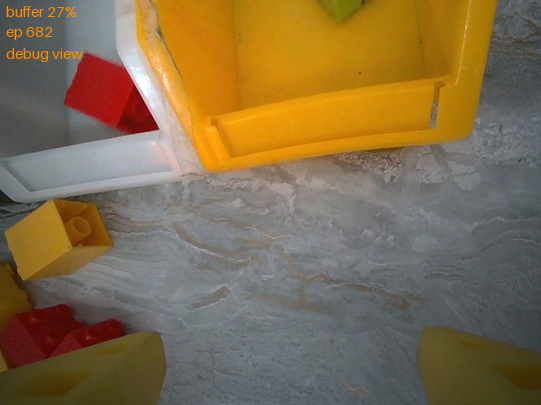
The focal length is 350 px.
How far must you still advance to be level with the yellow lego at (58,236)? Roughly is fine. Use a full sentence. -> Along the tool axis, the yellow lego at (58,236) sits beyond the tool tip by 4 in.
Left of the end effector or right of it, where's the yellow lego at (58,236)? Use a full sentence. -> Relative to the end effector, the yellow lego at (58,236) falls on the left.
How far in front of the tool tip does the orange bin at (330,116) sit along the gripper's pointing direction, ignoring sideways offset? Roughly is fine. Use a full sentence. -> Looking down the gripper's axis, the fingertips are behind the orange bin at (330,116) by 3 in.
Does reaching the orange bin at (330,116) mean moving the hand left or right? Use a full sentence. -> With the gripper as reference, the orange bin at (330,116) sits to the right.
